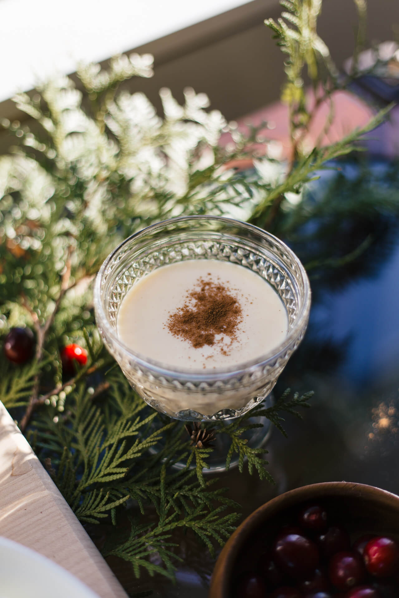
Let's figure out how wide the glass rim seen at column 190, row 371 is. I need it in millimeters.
Around 88 millimetres across.
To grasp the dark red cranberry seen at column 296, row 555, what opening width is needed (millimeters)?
17 millimetres or so.
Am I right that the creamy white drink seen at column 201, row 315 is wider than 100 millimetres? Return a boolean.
false
